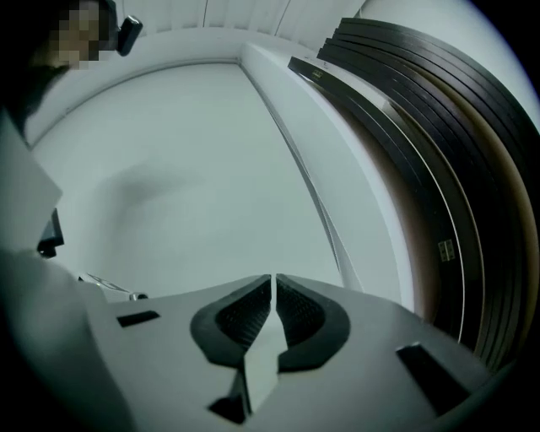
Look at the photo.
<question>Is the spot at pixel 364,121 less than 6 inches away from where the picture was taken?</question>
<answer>No.</answer>
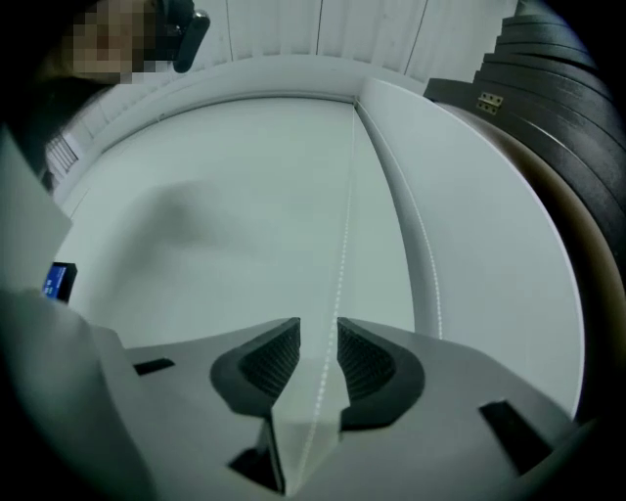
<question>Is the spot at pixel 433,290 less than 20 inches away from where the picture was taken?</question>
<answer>Yes.</answer>
